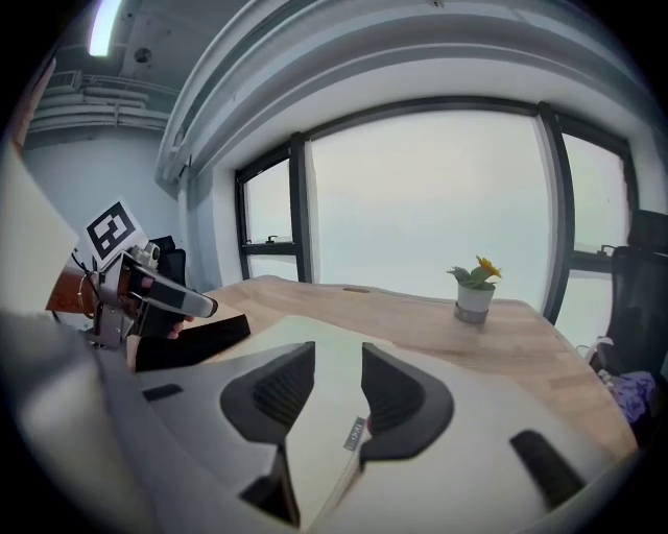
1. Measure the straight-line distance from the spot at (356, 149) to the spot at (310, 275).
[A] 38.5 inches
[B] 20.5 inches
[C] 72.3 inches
A
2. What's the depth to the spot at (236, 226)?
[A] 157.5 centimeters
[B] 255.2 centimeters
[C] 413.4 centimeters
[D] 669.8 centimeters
A
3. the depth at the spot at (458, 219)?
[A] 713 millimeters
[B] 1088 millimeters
A
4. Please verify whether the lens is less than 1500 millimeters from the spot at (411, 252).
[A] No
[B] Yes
B
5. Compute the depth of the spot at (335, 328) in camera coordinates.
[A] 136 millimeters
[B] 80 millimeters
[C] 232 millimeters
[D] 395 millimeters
D
